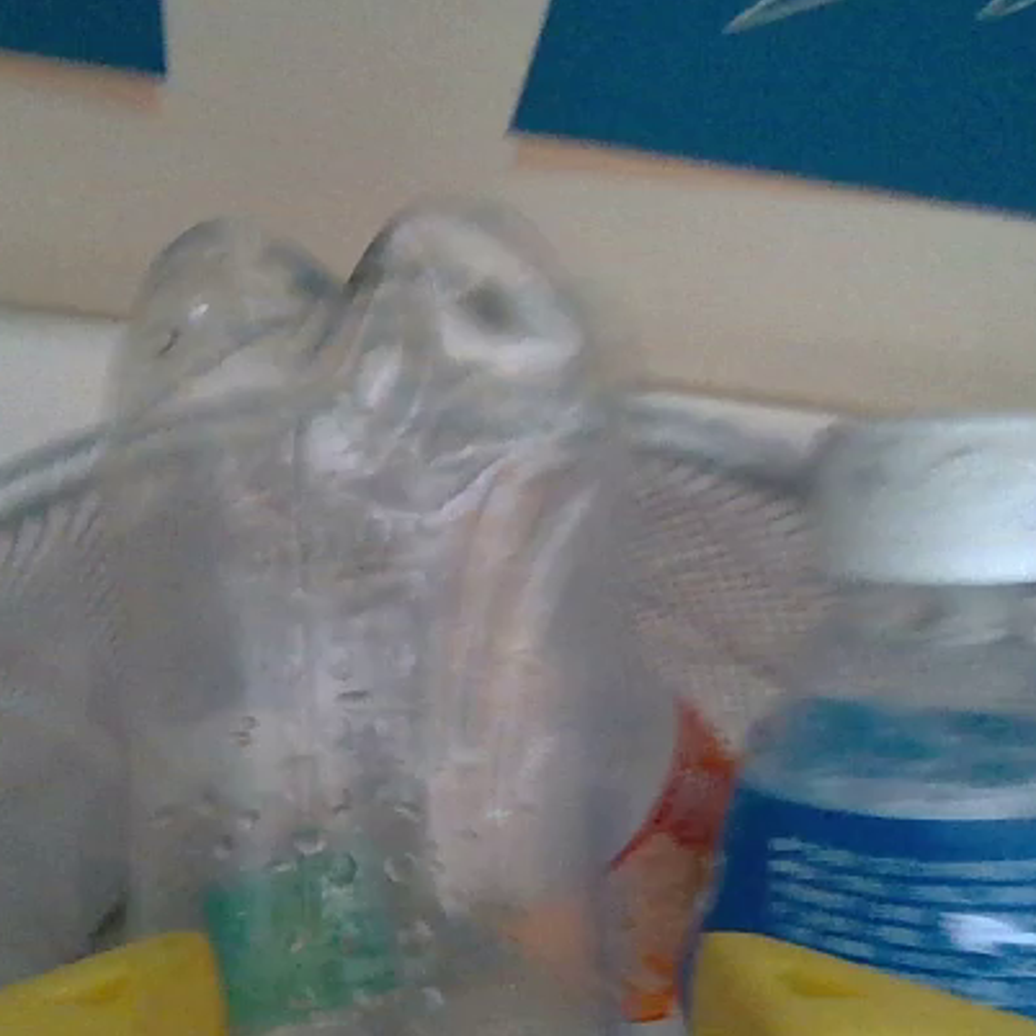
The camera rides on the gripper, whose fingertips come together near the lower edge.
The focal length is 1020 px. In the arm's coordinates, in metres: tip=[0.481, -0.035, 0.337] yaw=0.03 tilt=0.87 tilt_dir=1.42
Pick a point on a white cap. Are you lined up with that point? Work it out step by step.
White cap: pixel (954, 498)
Spot straight below the gripper: (282, 1026)
Offset right in the picture ≈ 0.067 m
Offset up in the picture ≈ 0.058 m
Picture right, in the arm's axes = (cos(yaw), sin(yaw)) = (cos(0.03), sin(0.03)) = (1.000, 0.030)
Picture up, in the arm's axes = (-sin(yaw), cos(yaw)) = (-0.030, 1.000)
Move = offset right × picture right + offset up × picture up = 0.067 × (1.000, 0.030) + 0.058 × (-0.030, 1.000) = (0.065, 0.060) m
New position = tip + move = (0.481, -0.035) + (0.065, 0.060) = (0.546, 0.025) m
Distance to move = √(0.065² + 0.060²) = 0.088 m
Lined up (within 0.02 m)? 0.088 ≥ 0.02, so no
